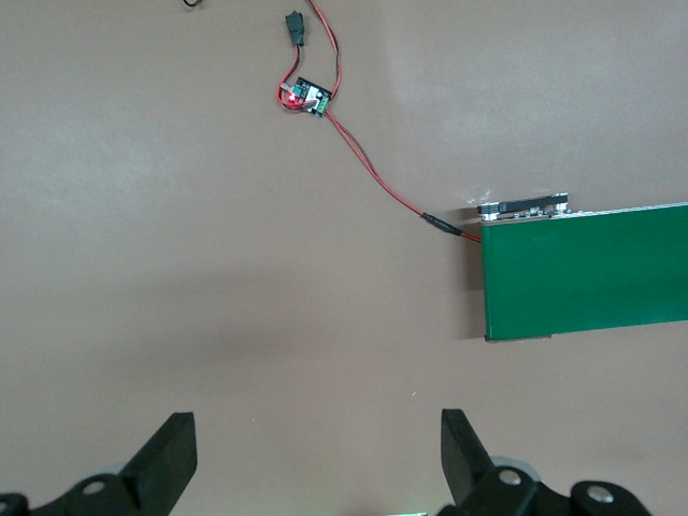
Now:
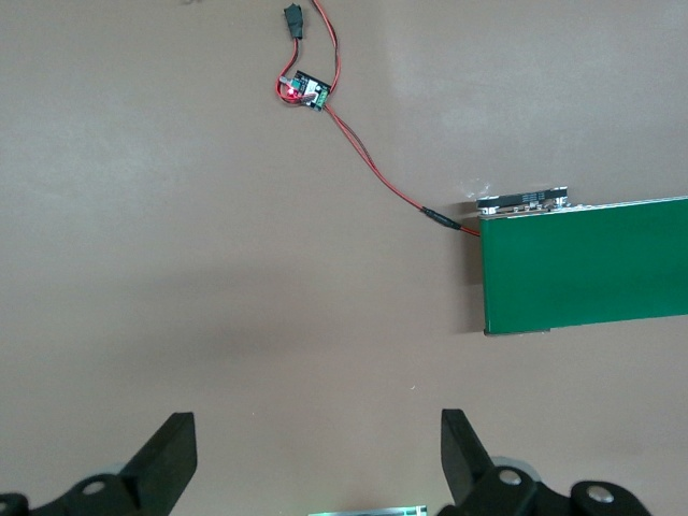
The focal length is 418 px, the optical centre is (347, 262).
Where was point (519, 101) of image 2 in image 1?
[520, 107]
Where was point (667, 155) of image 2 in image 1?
[667, 161]
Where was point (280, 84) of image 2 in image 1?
[281, 90]
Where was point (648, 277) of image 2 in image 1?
[649, 284]
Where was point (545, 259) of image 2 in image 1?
[546, 265]
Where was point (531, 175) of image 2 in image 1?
[532, 181]
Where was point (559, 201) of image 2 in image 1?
[560, 207]
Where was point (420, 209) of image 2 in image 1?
[421, 215]
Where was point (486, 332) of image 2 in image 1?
[487, 338]
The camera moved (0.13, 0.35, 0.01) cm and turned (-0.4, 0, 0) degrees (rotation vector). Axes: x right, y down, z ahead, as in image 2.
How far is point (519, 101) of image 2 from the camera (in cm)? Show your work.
Same point in image 1: (520, 107)
Lens distortion: small
Corrected for the turn = (520, 107) rotated by (0.4, 0, 0) degrees = (520, 104)
Shift in y = 104 − 101 = 3 px, too small to triangulate
Estimated depth ≈ 54.5 cm
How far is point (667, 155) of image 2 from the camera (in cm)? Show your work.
Same point in image 1: (667, 161)
Lens distortion: small
Corrected for the turn = (667, 161) rotated by (0.4, 0, 0) degrees = (668, 158)
Shift in y = 158 − 155 = 3 px, too small to triangulate
Estimated depth ≈ 55.4 cm
